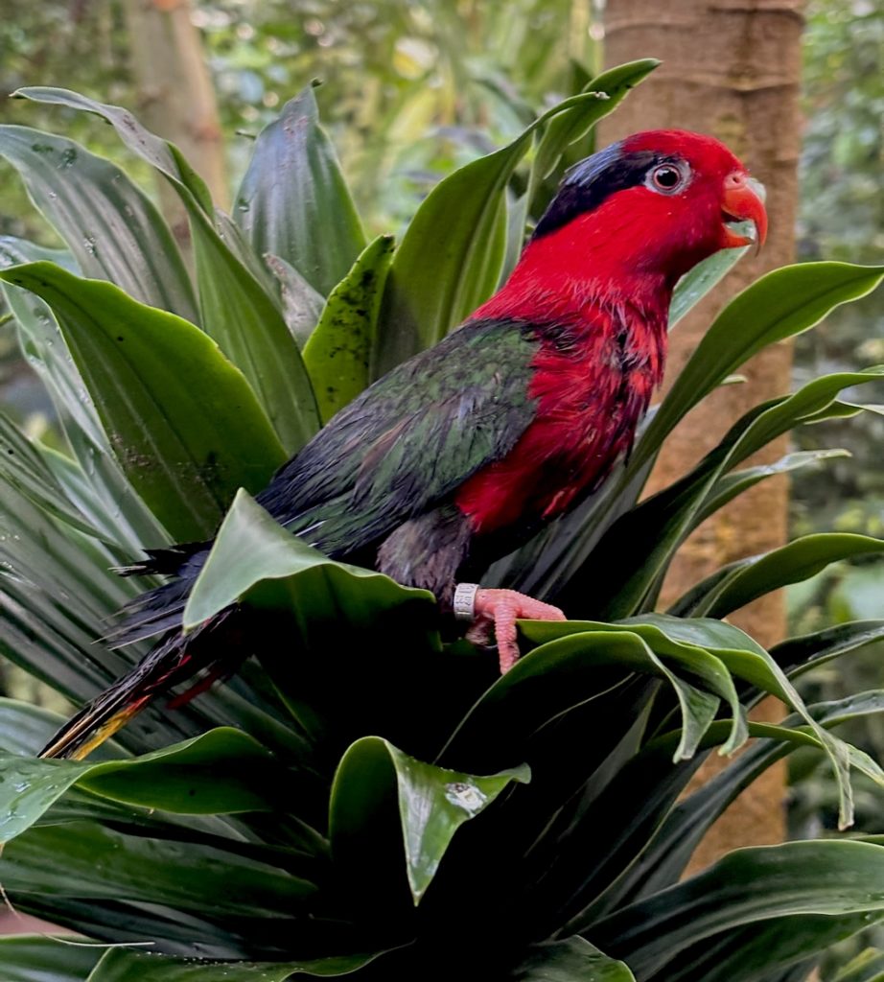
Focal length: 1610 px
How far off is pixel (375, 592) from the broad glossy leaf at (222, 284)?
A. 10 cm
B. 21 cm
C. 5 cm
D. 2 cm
A
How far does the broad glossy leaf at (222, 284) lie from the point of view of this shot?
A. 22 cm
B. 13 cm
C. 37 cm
C
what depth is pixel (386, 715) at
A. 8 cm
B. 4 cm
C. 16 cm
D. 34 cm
D
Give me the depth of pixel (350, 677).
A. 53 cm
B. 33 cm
B
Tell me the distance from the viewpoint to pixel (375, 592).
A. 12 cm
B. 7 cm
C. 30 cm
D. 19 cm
C
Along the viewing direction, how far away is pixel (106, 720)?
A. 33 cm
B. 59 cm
A
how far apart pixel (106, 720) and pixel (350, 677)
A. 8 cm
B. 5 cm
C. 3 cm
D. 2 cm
B
